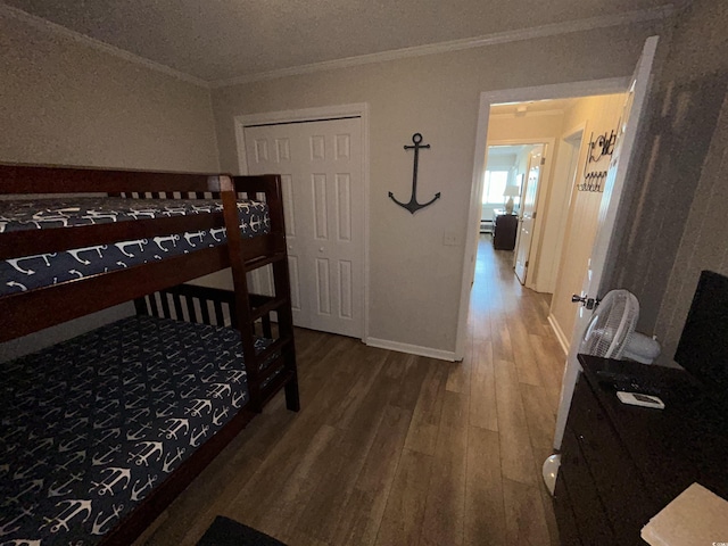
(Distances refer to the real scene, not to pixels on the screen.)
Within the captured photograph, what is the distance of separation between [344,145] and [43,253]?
2064 mm

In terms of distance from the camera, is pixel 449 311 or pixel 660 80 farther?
pixel 449 311

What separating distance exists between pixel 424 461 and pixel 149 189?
6.13 ft

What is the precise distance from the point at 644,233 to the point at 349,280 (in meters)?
2.09

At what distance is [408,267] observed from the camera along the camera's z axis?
96.6 inches

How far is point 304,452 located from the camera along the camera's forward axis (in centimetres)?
165

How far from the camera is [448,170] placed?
2.15m

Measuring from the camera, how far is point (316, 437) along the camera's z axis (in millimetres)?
1745

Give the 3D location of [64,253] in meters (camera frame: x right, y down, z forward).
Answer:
(-0.90, -0.06, 0.84)

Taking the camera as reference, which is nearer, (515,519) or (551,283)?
(515,519)

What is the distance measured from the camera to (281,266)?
1676 millimetres

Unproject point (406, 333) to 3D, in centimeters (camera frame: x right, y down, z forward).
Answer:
(39, 56, 260)

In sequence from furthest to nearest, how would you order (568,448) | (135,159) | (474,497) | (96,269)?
1. (135,159)
2. (474,497)
3. (568,448)
4. (96,269)

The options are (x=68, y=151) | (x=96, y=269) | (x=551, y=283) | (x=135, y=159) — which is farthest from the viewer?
(x=551, y=283)

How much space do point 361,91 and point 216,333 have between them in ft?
6.88

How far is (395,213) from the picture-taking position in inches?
93.5

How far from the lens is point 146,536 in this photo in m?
1.25

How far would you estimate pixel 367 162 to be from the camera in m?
2.34

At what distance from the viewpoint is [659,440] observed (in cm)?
80

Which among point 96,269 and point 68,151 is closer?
point 96,269

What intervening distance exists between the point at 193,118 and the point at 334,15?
5.69 feet

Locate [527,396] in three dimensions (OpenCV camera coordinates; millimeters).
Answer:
(1191, 901, 2055)

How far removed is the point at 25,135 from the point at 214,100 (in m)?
1.46
